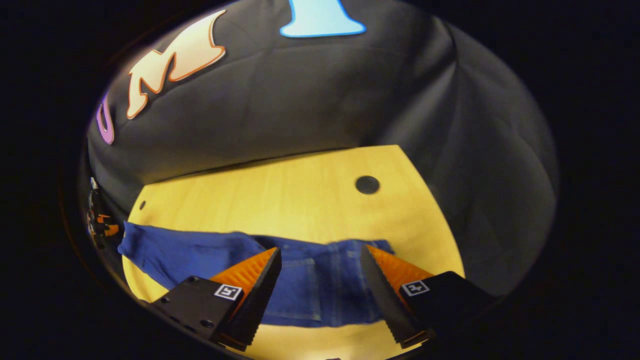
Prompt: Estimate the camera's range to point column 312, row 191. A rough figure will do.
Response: 13 in.

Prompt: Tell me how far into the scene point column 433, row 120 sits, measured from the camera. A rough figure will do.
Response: 12 in.

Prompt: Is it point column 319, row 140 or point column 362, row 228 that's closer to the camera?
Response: Point column 362, row 228.

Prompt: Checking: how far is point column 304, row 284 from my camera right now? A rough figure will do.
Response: 8 in.

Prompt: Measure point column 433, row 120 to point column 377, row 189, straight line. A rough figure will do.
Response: 10 in.

